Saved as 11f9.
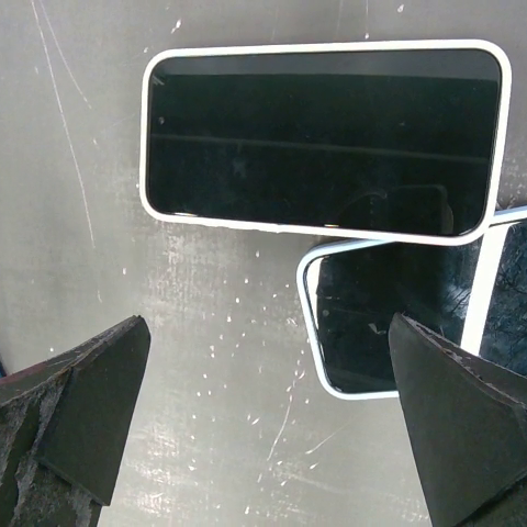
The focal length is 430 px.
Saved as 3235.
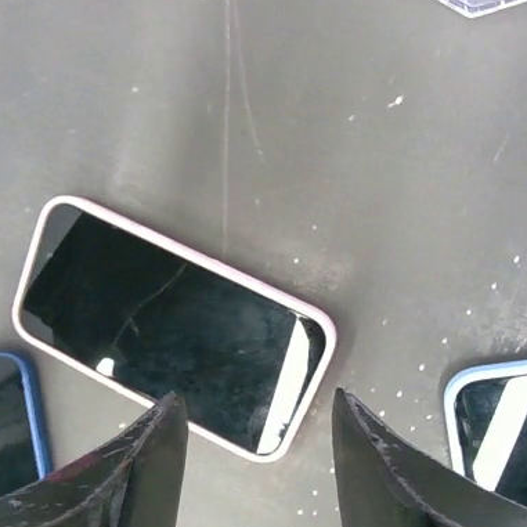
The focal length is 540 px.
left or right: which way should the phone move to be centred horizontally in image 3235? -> Right
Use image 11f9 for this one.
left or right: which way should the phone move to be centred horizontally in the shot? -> Left
